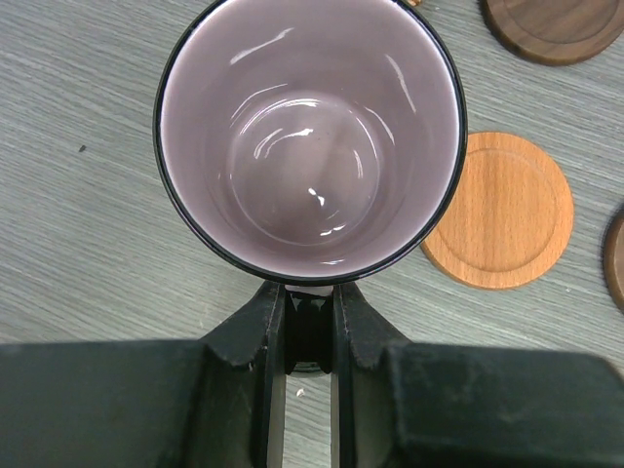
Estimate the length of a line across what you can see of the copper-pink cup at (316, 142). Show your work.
True size ≈ 8.6 cm
Opposite edges: (155, 142), (465, 142)
Size in pixels = 465 - 155 = 310 px
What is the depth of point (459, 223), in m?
0.212
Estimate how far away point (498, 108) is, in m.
0.224
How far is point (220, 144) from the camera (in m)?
0.131
